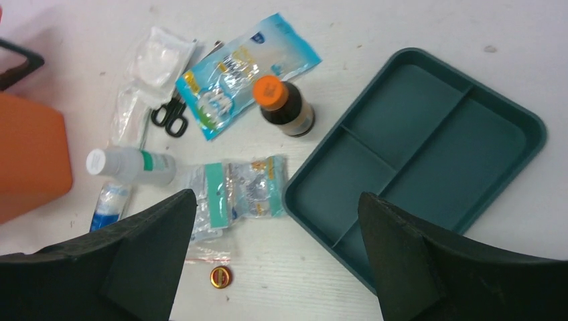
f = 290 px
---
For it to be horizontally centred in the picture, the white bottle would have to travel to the right.
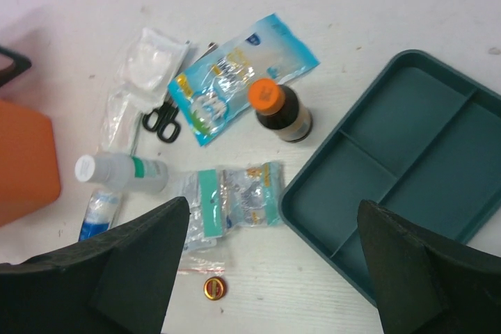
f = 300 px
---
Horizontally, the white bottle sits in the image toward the left.
